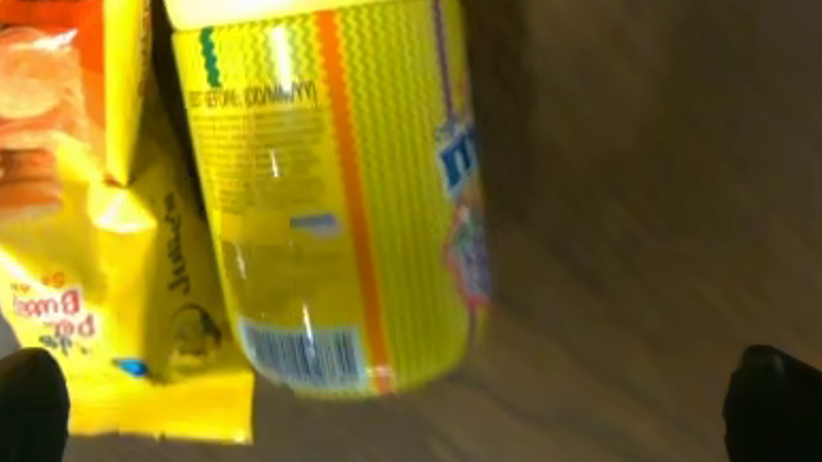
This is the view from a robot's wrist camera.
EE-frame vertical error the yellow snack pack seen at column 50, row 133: Up by 0.02 m
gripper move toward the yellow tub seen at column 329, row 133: Left by 0.01 m / up by 0.02 m / forward by 0.04 m
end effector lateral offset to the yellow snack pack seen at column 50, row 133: Left by 0.07 m
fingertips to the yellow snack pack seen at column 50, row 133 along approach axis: 0.05 m
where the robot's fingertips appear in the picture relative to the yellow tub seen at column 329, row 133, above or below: Below
